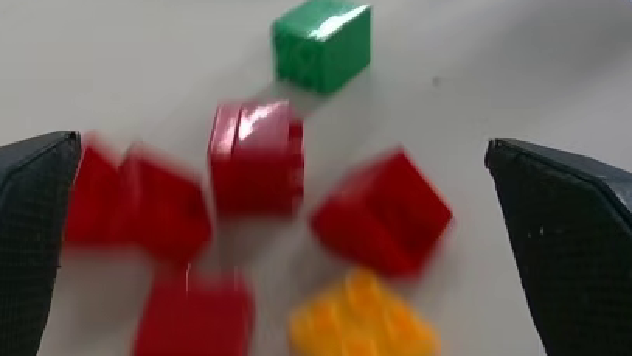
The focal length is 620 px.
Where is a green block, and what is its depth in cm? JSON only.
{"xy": [320, 38], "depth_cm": 27.8}
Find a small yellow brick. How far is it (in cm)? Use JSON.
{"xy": [357, 333], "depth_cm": 17.1}
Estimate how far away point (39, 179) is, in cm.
8.3
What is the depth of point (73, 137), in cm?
10.0
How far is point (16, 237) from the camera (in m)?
0.074
